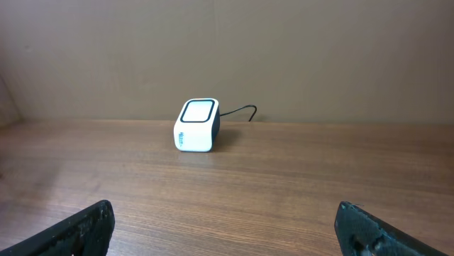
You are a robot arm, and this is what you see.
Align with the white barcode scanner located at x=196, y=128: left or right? left
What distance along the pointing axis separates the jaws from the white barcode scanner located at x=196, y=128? approximately 0.386 m
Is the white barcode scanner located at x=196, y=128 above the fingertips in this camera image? yes
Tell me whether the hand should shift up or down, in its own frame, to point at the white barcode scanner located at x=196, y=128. down
